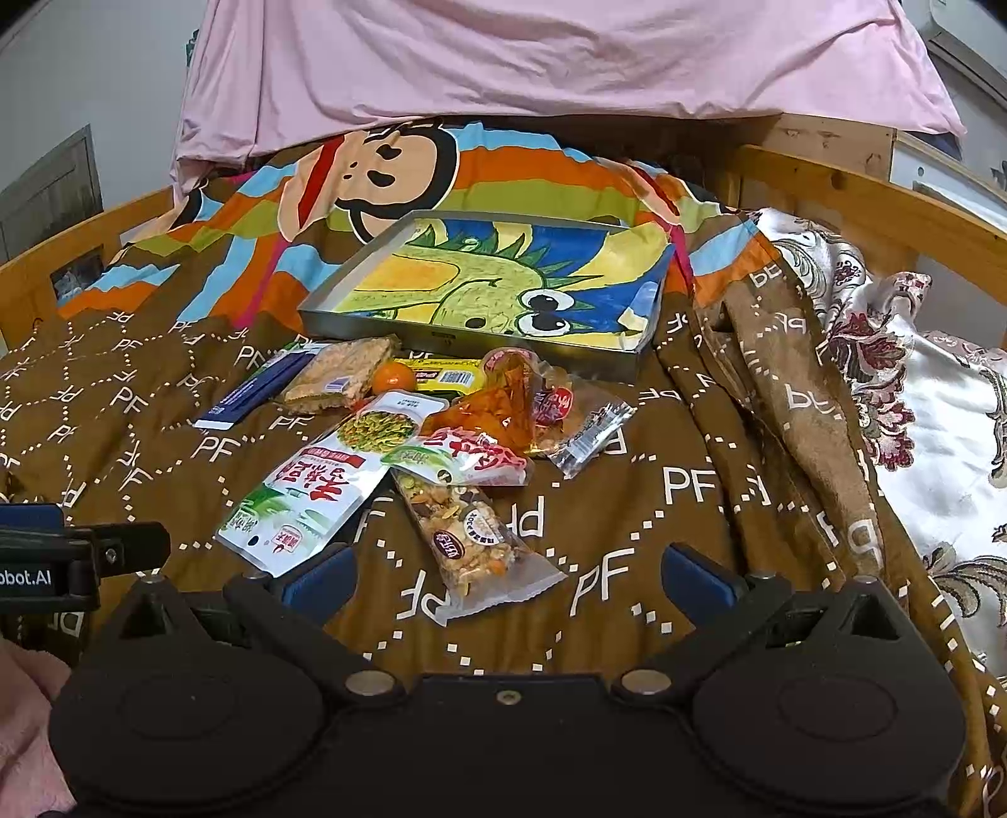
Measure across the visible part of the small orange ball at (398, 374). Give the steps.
True size ~ 3.3 cm
Edges: (372, 378), (415, 373)
Apparent size = sqrt((415 - 372)**2 + (378 - 373)**2) = 43 px
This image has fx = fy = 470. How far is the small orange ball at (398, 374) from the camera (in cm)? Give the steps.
Depth = focal length * true size / apparent size = 470 * 3.3 / 43 = 36.1 cm
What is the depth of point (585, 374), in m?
0.365
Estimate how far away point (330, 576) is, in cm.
10.7
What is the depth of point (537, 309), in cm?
45.6
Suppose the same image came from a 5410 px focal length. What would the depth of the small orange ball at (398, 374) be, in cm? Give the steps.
Depth = focal length * true size / apparent size = 5410 * 3.3 / 43 = 415.2 cm
